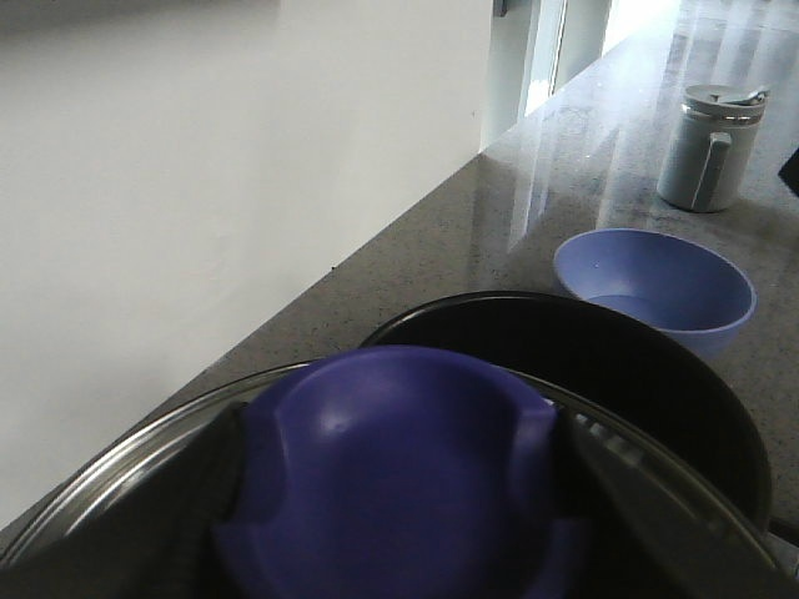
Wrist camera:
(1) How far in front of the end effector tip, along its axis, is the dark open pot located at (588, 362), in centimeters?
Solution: 19.6
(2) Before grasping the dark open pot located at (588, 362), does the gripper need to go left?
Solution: No
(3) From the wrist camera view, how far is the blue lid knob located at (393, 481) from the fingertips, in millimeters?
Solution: 19
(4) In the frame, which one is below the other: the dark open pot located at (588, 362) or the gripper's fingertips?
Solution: The gripper's fingertips
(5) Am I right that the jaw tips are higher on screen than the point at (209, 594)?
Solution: Yes
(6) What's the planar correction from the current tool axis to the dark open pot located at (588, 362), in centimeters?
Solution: 10.5 right; 8.9 down
